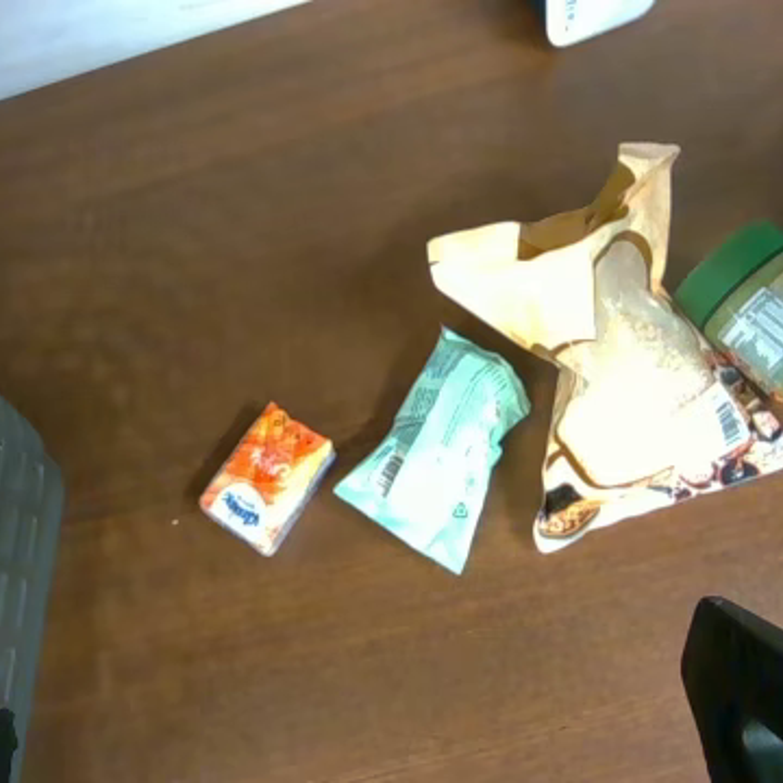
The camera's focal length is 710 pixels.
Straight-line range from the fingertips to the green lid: 375 millimetres.
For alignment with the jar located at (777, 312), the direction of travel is right.
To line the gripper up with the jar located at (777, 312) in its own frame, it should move 224 millimetres right and 49 millimetres down.
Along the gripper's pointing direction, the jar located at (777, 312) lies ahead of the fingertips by 270 millimetres.
